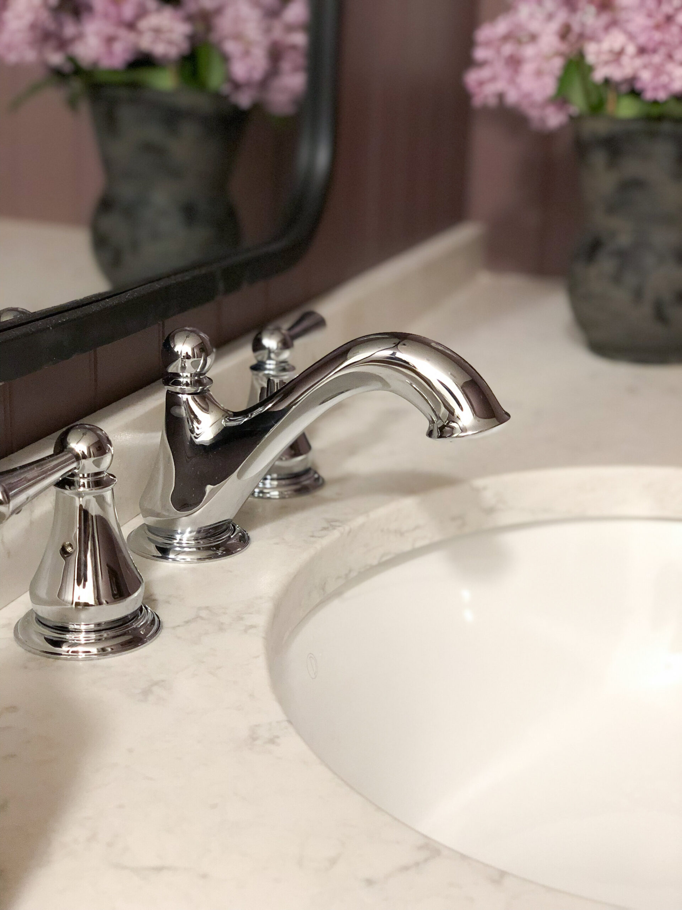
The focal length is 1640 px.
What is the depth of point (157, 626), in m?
0.681
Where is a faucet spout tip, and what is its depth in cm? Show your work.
Location: (466, 431)
Edge pixels: (426, 434), (508, 418)
Size in the image = sqrt((508 - 426)^2 + (434 - 418)^2) = 84 px
Actual size ≈ 3.4 cm
Depth = focal length * actual size / size in the image = 1640 * 3.4 / 84 = 66.4 cm
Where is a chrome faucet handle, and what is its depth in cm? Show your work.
Location: (268, 383)
Edge pixels: (279, 327), (288, 498)
Size in the image = sqrt((288 - 279)^2 + (498 - 327)^2) = 171 px
Actual size ≈ 8.4 cm
Depth = focal length * actual size / size in the image = 1640 * 8.4 / 171 = 80.6 cm
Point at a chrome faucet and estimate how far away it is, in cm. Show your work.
Location: (267, 427)
Edge pixels: (142, 495), (461, 358)
Size in the image = sqrt((461 - 142)^2 + (495 - 358)^2) = 347 px
Actual size ≈ 15.2 cm
Depth = focal length * actual size / size in the image = 1640 * 15.2 / 347 = 71.8 cm
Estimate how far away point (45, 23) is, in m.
0.720
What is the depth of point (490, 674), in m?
0.807
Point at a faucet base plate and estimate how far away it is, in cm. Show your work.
Location: (87, 636)
Edge pixels: (16, 640), (160, 631)
Size in the image = sqrt((160 - 16)^2 + (640 - 631)^2) = 144 px
Actual size ≈ 5.8 cm
Depth = focal length * actual size / size in the image = 1640 * 5.8 / 144 = 66.1 cm
